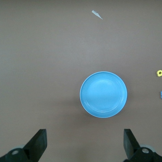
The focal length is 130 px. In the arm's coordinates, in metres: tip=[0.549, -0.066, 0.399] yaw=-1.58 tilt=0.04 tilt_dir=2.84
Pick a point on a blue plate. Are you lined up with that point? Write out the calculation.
Blue plate: pixel (103, 94)
Spot straight below the gripper: (92, 85)
Gap right in the picture ≈ 0.047 m
Gap up in the picture ≈ -0.043 m
Picture right, in the arm's axes = (cos(yaw), sin(yaw)) = (cos(-1.58), sin(-1.58)) = (-0.009, -1.000)
Picture up, in the arm's axes = (-sin(yaw), cos(yaw)) = (1.000, -0.009)
Move = gap right × picture right + gap up × picture up = 0.047 × (-0.009, -1.000) + (-0.043) × (1.000, -0.009) = (-0.043, -0.047) m
Target = tip + move = (0.549, -0.066) + (-0.043, -0.047) = (0.506, -0.113) m
Distance to move = √((-0.043)² + (-0.047)²) = 0.064 m
Lined up (within 0.02 m)? 0.064 ≥ 0.02, so no
